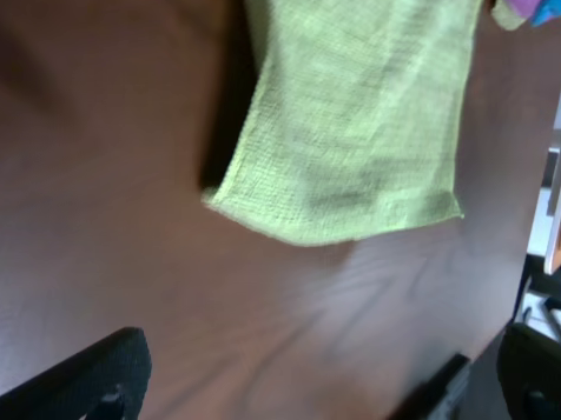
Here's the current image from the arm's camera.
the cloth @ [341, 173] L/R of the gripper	right
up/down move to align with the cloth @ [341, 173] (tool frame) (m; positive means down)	0.024
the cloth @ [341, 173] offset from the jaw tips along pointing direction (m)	0.182
